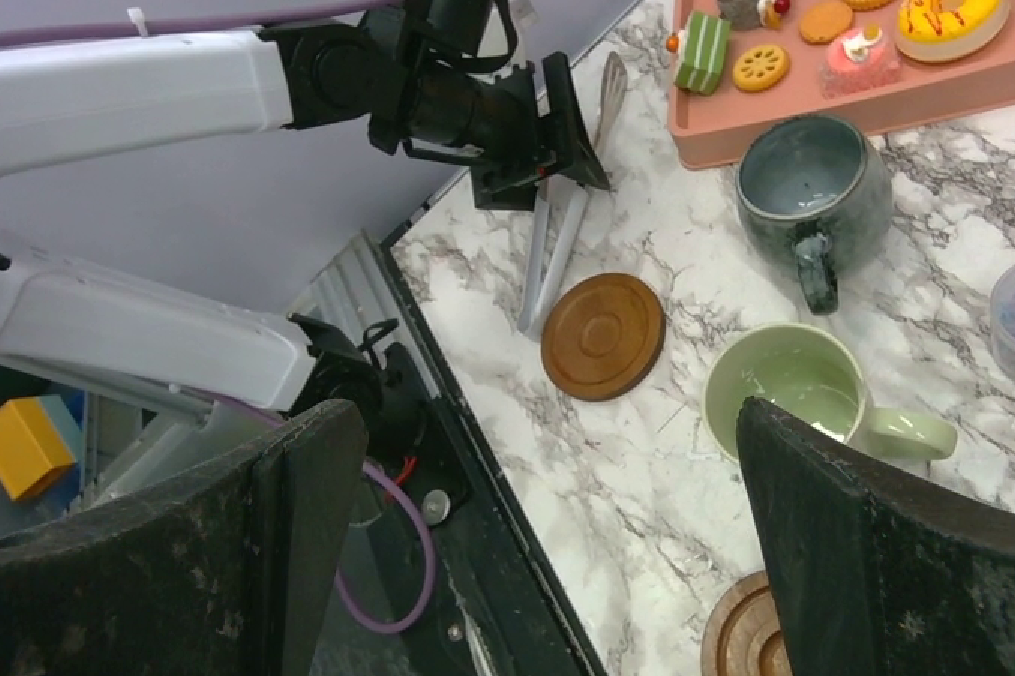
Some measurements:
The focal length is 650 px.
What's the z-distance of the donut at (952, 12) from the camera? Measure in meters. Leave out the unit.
0.435

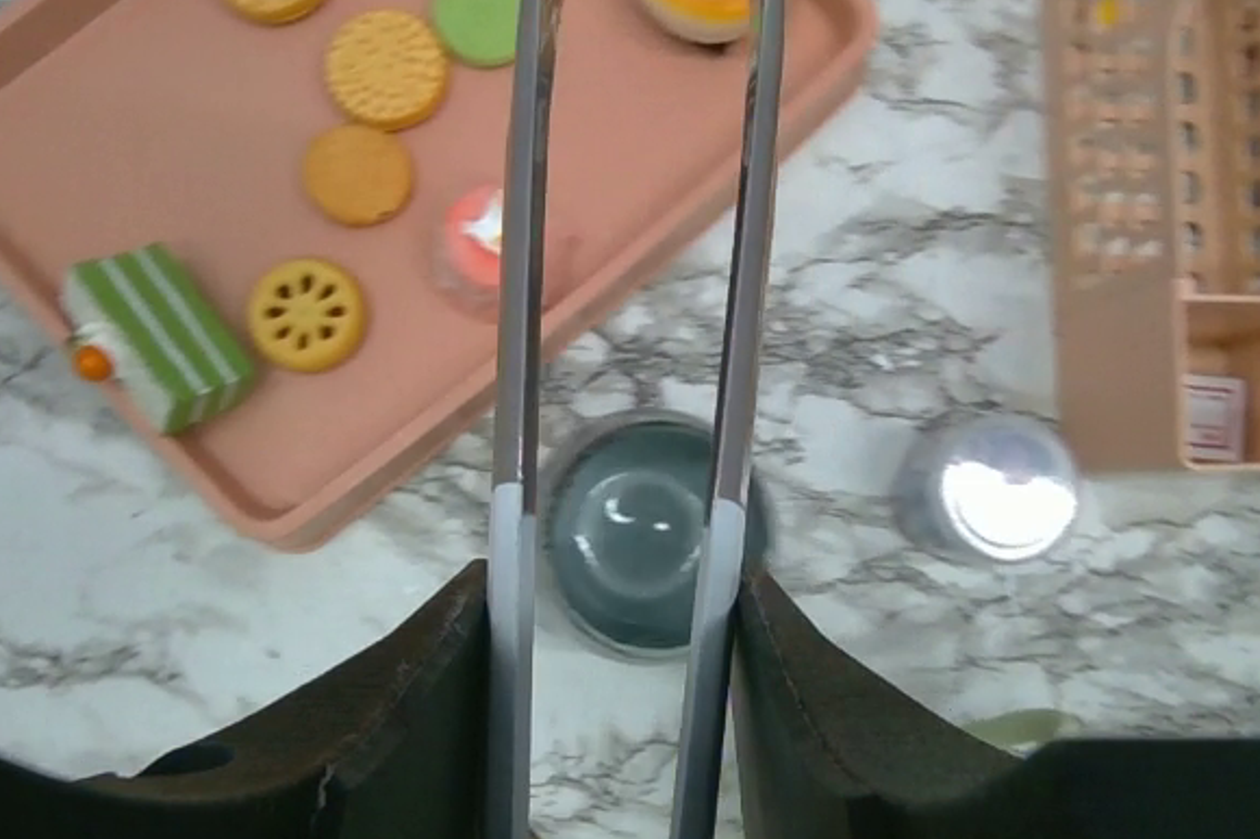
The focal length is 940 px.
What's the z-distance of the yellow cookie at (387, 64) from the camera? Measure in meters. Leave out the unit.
0.375

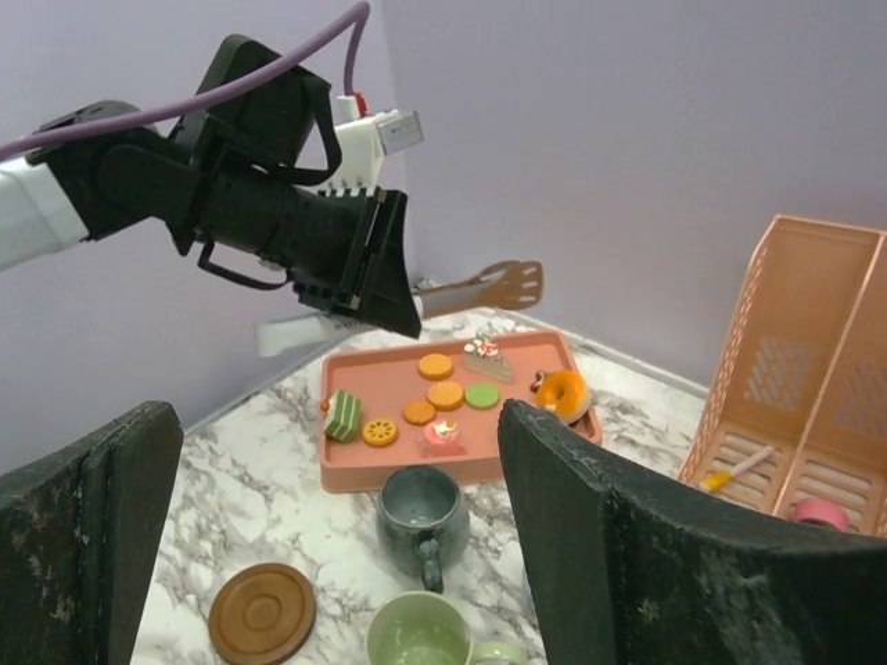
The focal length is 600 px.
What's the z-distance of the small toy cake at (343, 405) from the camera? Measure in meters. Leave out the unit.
0.772

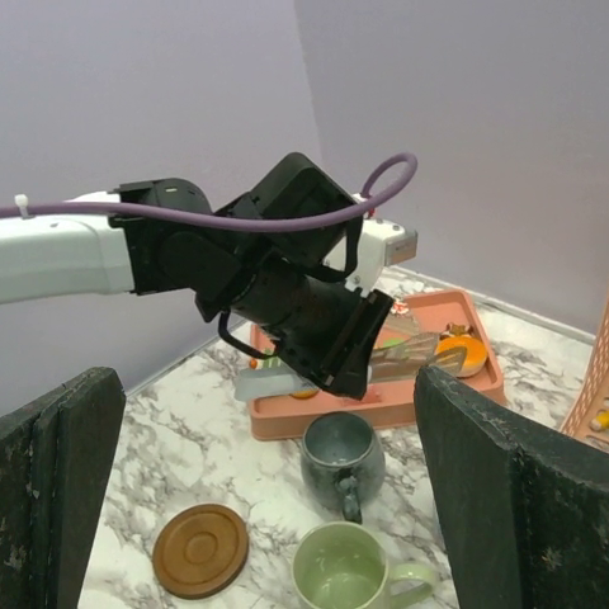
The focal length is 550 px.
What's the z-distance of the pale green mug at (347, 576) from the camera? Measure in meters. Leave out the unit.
0.543

